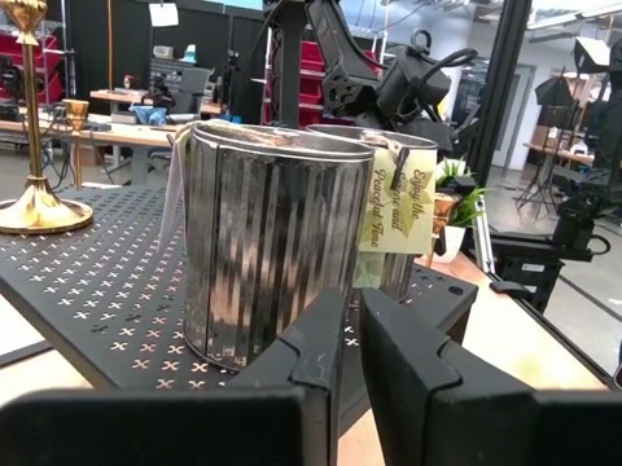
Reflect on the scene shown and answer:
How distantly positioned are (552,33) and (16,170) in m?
5.068

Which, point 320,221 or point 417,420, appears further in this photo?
point 320,221

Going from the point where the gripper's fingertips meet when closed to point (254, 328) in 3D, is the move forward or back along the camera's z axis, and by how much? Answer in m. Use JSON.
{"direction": "forward", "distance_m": 0.054}

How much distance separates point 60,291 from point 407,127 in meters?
0.410

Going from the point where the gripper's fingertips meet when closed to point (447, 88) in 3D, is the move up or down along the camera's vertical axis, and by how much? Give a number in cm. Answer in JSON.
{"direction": "up", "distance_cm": 18.4}

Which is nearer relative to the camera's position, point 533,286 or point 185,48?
point 533,286

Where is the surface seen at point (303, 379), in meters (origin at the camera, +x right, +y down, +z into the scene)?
(-0.001, 0.021, 0.061)

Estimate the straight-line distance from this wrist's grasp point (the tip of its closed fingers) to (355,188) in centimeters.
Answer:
6.0

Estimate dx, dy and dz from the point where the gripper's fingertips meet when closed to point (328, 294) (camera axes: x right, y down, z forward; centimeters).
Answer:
(-0.7, -0.6, -1.1)

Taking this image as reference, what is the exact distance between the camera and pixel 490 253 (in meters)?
0.737

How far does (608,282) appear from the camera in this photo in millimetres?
3088

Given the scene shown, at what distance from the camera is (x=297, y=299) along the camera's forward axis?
161 millimetres

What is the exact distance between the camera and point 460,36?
392.1cm

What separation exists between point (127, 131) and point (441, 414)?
7.793 feet

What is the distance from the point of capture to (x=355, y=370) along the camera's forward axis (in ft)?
0.592

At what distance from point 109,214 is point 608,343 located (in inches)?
106.46

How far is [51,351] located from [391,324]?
392 millimetres

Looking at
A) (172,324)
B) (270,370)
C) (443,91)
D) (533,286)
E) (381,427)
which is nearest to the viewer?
(270,370)

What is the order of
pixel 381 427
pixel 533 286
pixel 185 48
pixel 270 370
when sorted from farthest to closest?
pixel 185 48
pixel 533 286
pixel 381 427
pixel 270 370

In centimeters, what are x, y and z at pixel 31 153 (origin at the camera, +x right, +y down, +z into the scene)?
(-19.2, -5.5, 28.8)

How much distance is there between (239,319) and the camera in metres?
0.164

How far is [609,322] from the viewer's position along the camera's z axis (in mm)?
2502

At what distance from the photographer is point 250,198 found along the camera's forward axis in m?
0.147

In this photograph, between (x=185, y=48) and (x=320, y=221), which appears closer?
(x=320, y=221)

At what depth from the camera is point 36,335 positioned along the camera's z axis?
386 millimetres

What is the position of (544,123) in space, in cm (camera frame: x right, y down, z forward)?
(223.6, -104.7, 397.2)

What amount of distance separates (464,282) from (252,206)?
188 millimetres
